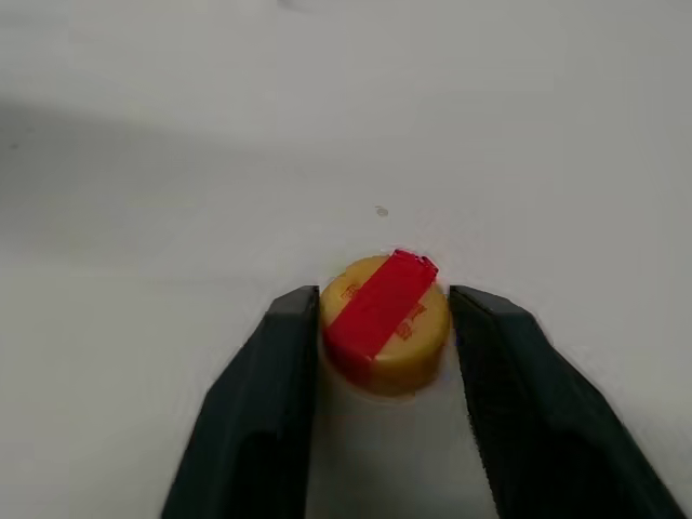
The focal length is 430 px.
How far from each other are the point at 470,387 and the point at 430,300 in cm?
2.0

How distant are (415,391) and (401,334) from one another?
0.051ft

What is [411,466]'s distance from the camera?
0.279 feet

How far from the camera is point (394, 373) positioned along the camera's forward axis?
8.7cm

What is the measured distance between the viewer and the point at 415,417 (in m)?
0.09

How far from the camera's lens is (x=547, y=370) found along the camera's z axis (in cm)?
6.5

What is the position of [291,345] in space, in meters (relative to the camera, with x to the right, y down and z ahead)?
(-0.008, 0.015, 0.070)

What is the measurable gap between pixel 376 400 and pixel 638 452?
4.7 cm

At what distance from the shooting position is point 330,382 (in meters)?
0.09

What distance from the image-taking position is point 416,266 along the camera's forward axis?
0.10m

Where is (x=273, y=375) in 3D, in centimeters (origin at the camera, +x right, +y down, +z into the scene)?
(-1.0, 1.8, 6.5)

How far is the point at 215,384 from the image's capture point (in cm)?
6.6

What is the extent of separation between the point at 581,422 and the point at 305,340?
0.142 ft

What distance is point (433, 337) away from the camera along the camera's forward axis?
87 millimetres

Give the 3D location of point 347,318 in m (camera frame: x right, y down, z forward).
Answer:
(0.002, 0.013, 0.088)

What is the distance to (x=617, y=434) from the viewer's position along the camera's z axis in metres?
0.06
